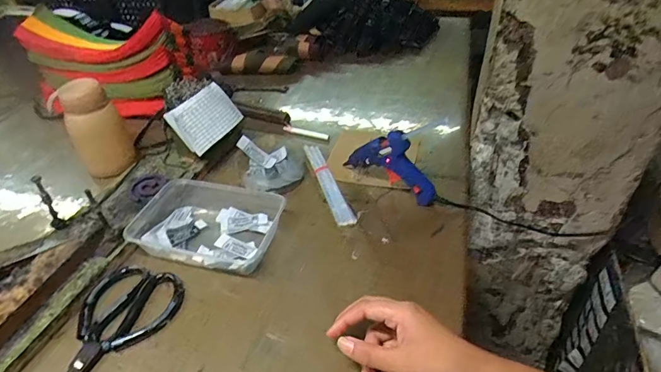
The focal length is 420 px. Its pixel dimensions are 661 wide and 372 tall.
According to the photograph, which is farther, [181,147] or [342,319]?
[181,147]

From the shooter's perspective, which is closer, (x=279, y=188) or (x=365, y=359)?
(x=365, y=359)

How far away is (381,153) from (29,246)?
0.431m

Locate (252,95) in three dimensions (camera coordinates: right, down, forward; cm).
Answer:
(-16.4, -19.1, 89.3)

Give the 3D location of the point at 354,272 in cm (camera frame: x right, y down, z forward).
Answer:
(2.8, 10.1, 49.8)

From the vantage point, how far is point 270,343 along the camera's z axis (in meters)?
0.426

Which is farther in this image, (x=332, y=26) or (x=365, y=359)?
(x=332, y=26)

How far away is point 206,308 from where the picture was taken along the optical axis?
460 millimetres

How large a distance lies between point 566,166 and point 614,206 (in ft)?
0.301

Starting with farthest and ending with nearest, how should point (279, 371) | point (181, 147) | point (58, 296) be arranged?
1. point (181, 147)
2. point (58, 296)
3. point (279, 371)

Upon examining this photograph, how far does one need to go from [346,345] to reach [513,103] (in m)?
0.355

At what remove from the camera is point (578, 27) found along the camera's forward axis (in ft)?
1.436

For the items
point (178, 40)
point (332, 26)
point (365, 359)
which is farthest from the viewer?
point (332, 26)

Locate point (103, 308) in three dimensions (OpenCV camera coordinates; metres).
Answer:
(-0.243, 0.131, 0.452)

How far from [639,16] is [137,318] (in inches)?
23.44

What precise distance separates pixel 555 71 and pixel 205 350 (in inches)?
18.89

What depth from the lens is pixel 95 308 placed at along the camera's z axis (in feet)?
1.488

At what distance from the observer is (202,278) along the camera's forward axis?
489 mm

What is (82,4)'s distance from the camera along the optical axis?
43.91 inches

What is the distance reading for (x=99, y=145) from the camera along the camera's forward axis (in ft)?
2.102

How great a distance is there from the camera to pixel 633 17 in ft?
1.374

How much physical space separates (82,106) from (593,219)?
73.8cm

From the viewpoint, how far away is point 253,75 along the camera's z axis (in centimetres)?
94.6
